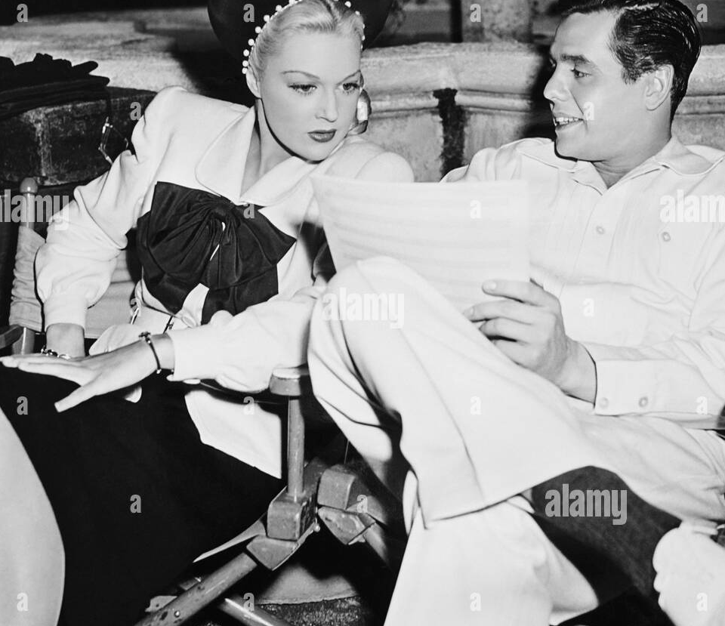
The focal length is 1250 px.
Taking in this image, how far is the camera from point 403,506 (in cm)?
229

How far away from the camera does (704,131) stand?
387cm

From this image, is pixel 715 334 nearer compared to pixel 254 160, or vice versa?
pixel 715 334

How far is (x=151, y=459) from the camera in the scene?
8.53ft

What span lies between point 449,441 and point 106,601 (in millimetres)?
741

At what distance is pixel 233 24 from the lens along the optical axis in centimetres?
289

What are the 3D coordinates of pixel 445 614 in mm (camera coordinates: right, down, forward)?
(140, 509, 2109)

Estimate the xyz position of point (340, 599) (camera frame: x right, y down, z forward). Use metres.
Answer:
(-0.06, 0.80, 3.49)

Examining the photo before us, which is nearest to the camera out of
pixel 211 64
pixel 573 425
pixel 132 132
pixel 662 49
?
pixel 573 425

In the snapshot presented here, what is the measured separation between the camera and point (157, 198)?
298 centimetres

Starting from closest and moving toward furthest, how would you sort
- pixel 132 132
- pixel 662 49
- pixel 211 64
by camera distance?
pixel 662 49, pixel 132 132, pixel 211 64

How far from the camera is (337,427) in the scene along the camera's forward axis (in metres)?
2.84

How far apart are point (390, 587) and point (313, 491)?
3.75 ft

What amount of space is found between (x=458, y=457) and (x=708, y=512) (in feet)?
2.13

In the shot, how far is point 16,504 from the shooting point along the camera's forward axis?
2.28m

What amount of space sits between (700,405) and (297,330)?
0.83 m

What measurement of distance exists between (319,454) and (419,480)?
0.49 metres

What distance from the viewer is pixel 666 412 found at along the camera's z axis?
2464 mm

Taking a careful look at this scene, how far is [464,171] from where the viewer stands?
120 inches

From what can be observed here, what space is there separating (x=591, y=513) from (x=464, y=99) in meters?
2.16

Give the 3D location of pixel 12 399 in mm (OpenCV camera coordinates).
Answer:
(-659, 164, 2360)

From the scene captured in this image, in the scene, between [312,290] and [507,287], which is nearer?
[507,287]
